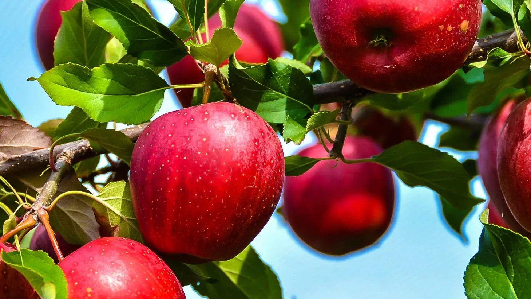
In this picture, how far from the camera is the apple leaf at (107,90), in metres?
~0.484 m.

